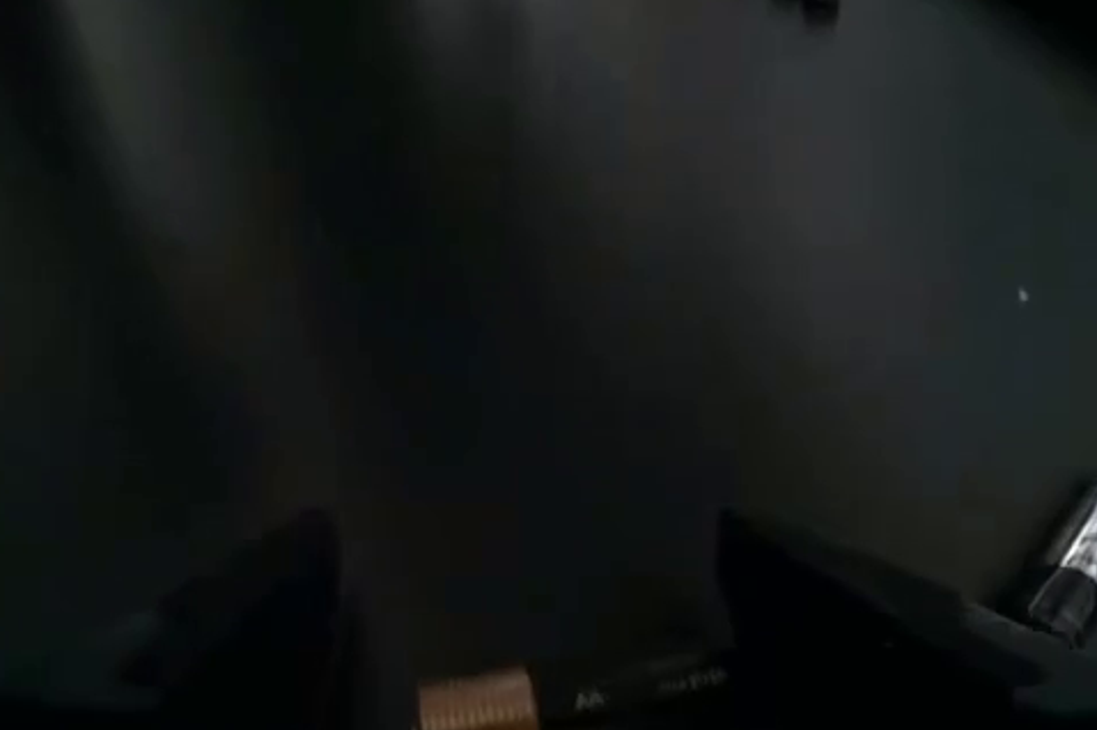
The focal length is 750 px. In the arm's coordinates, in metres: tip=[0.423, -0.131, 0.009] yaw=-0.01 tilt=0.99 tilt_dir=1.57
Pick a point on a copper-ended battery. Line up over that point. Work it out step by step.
Copper-ended battery: at (572, 712)
Spot straight below the gripper: (517, 582)
Gap right in the picture: about 0.006 m
Gap up in the picture: about -0.023 m
Picture right, in the arm's axes = (cos(yaw), sin(yaw)) = (cos(-0.01), sin(-0.01)) = (1.000, -0.010)
Picture up, in the arm's axes = (-sin(yaw), cos(yaw)) = (0.010, 1.000)
Move = gap right * picture right + gap up * picture up = 0.006 * (1.000, -0.010) + (-0.023) * (0.010, 1.000) = (0.006, -0.023) m
Goal = tip + move = (0.423, -0.131) + (0.006, -0.023) = (0.429, -0.154) m
Distance to move = sqrt(0.006^2 + (-0.023)^2) = 0.024 m
Lined up to begin with (within 0.02 m)? 0.024 >= 0.02, so no
